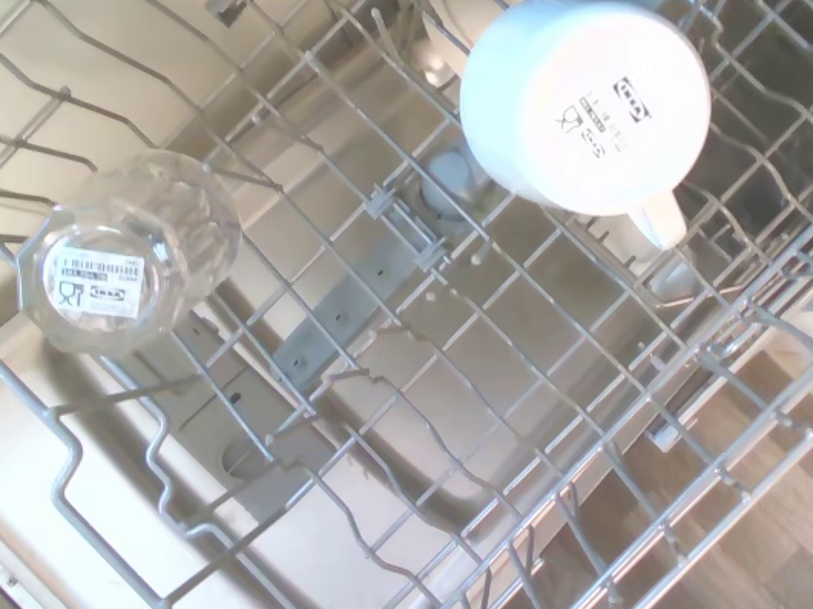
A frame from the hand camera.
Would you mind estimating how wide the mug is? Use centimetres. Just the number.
11.3
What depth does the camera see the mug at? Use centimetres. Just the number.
37.0
